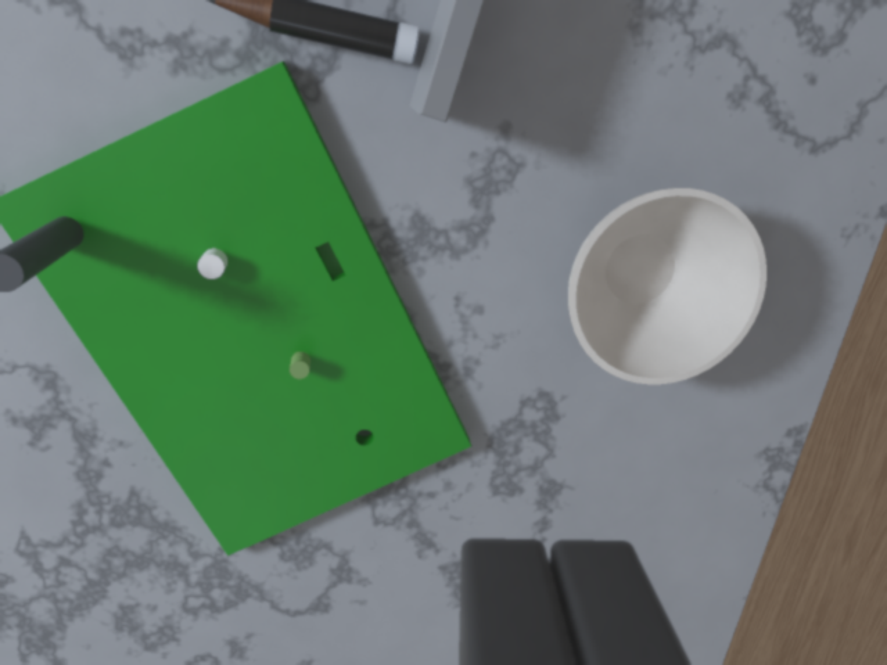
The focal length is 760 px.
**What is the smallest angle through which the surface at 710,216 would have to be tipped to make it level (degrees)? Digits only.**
59

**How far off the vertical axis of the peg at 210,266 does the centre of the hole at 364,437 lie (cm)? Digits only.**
11.3

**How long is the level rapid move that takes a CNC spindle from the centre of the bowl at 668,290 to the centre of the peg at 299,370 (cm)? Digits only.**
17.2

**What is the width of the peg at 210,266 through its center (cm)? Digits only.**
1.1

